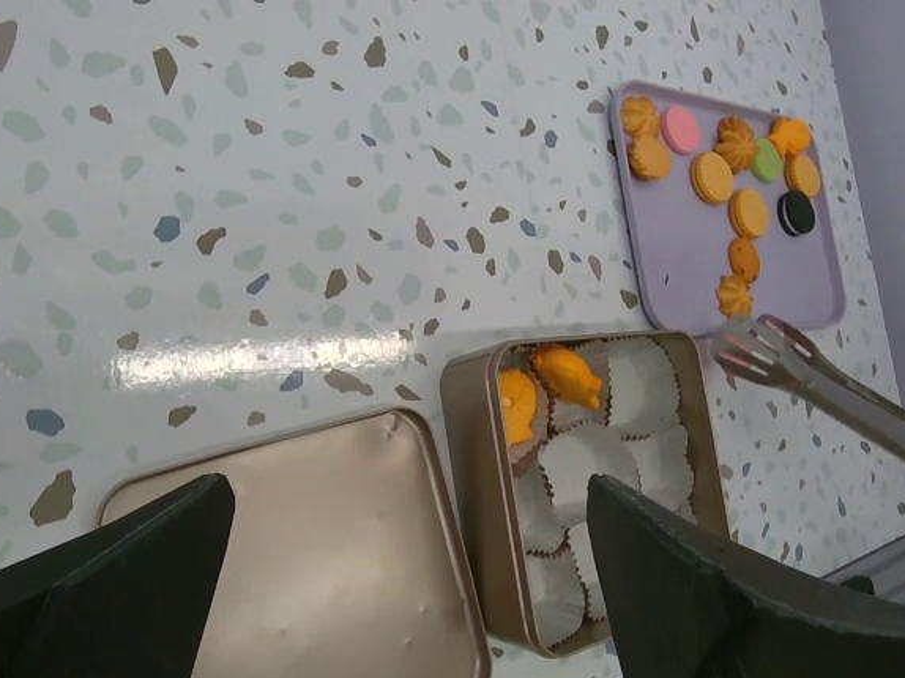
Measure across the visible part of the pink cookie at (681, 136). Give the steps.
Actual span ≈ 4.4 cm
Endpoints: (678, 107), (684, 154)
Apparent span = sqrt((684 - 678)^2 + (154 - 107)^2) = 47 px
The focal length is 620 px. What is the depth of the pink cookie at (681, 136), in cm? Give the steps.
Depth = focal length * actual span / apparent span = 620 * 4.4 / 47 = 58.0 cm
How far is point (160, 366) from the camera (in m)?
0.311
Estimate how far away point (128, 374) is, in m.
0.304
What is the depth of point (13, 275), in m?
0.284
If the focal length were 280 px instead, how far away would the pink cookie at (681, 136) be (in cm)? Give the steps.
Depth = focal length * actual span / apparent span = 280 * 4.4 / 47 = 26.2 cm
